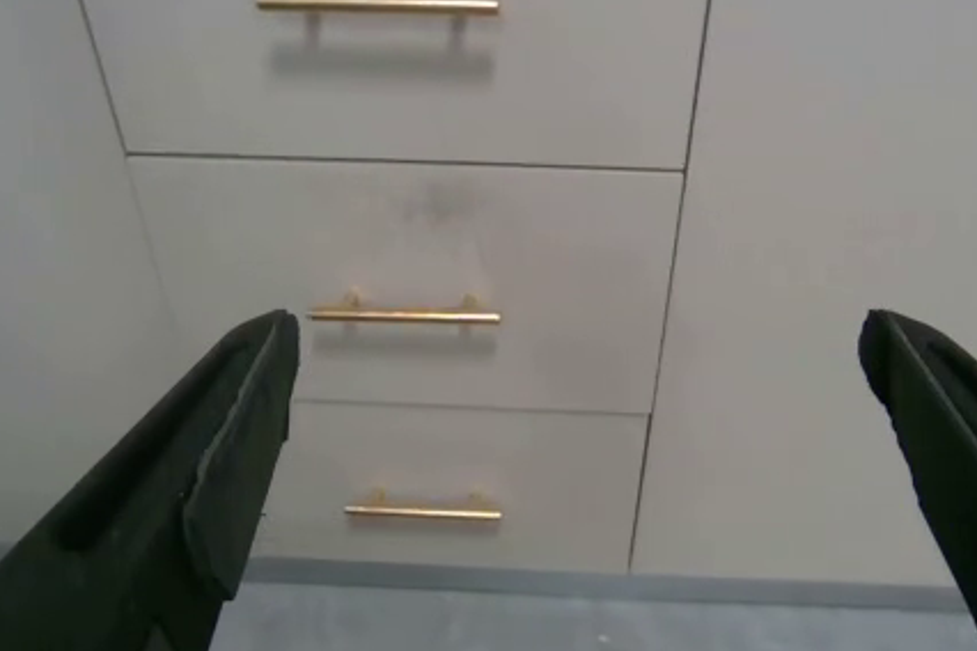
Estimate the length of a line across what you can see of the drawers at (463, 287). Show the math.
True size ~ 39.4 cm
Edges: (162, 278), (664, 293)
Size in the image = sqrt((664 - 162)**2 + (293 - 278)**2) = 502 px
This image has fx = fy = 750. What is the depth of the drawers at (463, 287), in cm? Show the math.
Distance from the camera = focal length * true size / size in the image = 750 * 39.4 / 502 = 58.9 cm
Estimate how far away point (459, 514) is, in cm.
73.6
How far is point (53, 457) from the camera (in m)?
0.736
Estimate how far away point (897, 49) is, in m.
0.474
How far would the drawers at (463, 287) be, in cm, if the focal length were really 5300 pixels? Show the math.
Distance from the camera = focal length * true size / size in the image = 5300 * 39.4 / 502 = 416.0 cm
